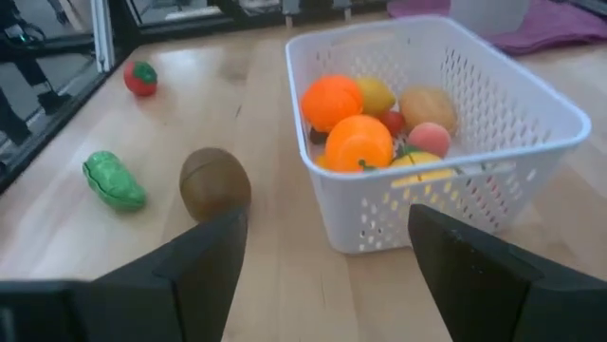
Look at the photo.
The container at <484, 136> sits 10in from the camera.
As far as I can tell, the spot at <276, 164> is 11in from the camera.
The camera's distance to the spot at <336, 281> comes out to 8in.
